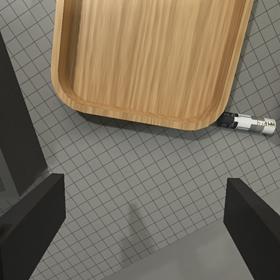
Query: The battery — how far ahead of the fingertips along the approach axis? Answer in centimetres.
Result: 11.9 cm.
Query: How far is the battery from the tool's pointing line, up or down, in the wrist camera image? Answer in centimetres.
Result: 2.0 cm up.
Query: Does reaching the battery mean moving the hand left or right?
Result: Right.
